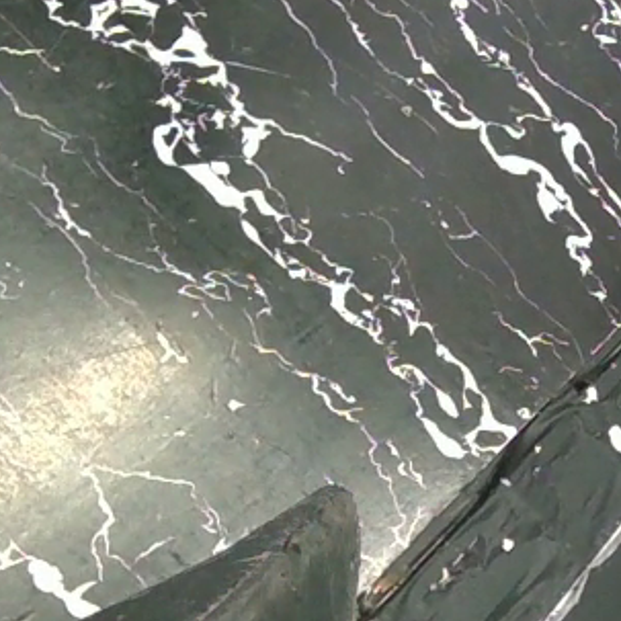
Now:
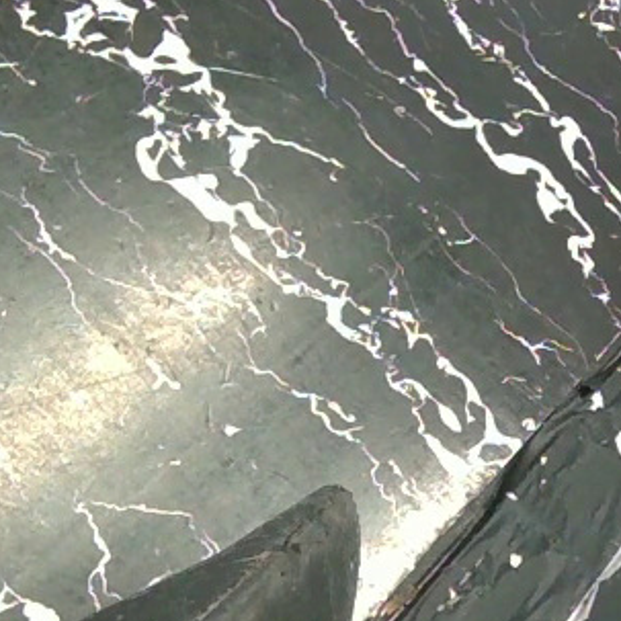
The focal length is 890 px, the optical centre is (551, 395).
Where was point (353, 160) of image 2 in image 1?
[360, 155]
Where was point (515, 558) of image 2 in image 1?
[507, 542]
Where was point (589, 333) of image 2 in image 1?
[585, 328]
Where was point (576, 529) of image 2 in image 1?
[569, 517]
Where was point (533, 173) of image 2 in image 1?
[534, 174]
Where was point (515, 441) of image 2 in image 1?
[510, 429]
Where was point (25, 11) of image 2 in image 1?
[53, 2]
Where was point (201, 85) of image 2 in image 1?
[218, 78]
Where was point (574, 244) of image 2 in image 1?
[573, 244]
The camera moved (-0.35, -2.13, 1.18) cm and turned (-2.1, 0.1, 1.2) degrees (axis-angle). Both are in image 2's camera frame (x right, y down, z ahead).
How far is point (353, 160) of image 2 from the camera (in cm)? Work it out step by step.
Same point in image 1: (360, 155)
Lens distortion: small
Corrected for the turn = (360, 155) rotated by (2.1, -0.1, -1.2) degrees = (351, 124)
Shift in y = 124 - 160 = -36 px
Pixels from centre = 124 - 395 = -271 px
Depth = (focal length * move down - pixels from centre * move ahead) / shift = (890 * (-2.13) - (-271) * 1.18) / (-36) = (-1895.7 - (-319.78)) / (-36) = -1575.92 / (-36) = 43.8 cm
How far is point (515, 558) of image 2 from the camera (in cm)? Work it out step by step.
Same point in image 1: (507, 542)
Lens distortion: small
Corrected for the turn = (507, 542) rotated by (2.1, -0.1, -1.2) degrees = (508, 510)
Shift in y = 510 - 558 = -48 px
Pixels from centre = 510 - 395 = 115 px
Depth = (focal length * move down - pixels from centre * move ahead) / shift = (890 * (-2.13) - 115 * 1.18) / (-48) = (-1895.7 - 135.7) / (-48) = -2031.4 / (-48) = 42.3 cm
